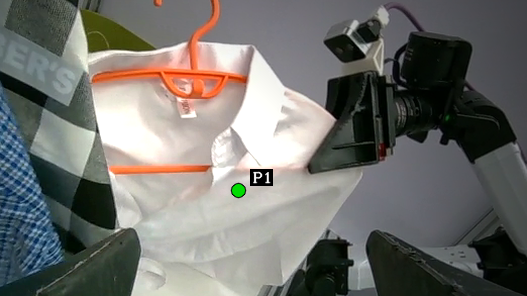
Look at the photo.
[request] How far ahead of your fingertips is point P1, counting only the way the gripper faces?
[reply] 0.170 metres ahead.
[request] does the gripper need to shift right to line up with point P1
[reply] No.
